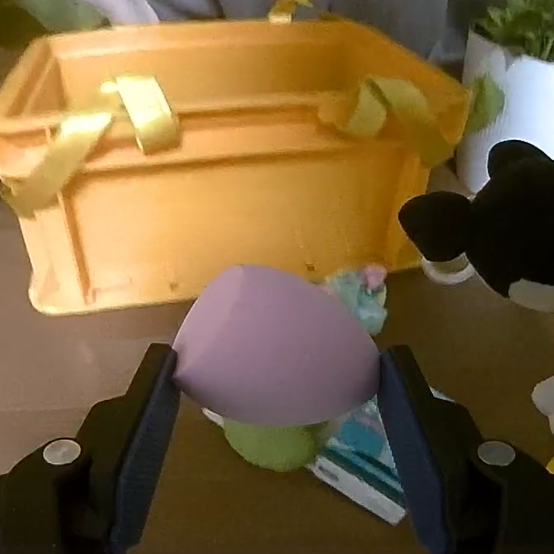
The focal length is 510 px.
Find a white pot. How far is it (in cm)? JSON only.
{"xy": [548, 99], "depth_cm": 37.8}
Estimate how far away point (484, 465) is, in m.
0.070
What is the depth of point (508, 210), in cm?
17.3
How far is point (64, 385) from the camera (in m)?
0.272
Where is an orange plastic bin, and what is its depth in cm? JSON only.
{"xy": [263, 182], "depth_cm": 30.2}
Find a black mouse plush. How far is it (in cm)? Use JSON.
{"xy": [539, 234], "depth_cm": 16.6}
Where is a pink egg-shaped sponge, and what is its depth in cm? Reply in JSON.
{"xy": [272, 350], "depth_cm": 10.6}
